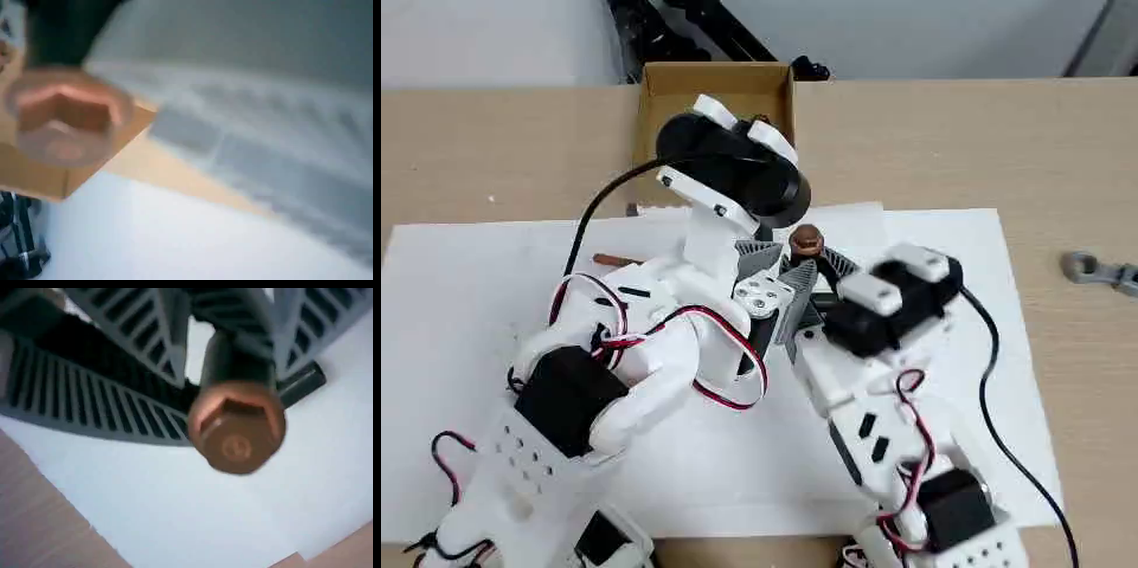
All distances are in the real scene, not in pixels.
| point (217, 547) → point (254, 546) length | 2 inches. |
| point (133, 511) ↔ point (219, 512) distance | 4 inches. |
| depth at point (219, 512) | 12 inches. |
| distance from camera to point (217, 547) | 12 inches. |
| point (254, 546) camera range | 12 inches. |
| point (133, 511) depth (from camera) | 12 inches. |
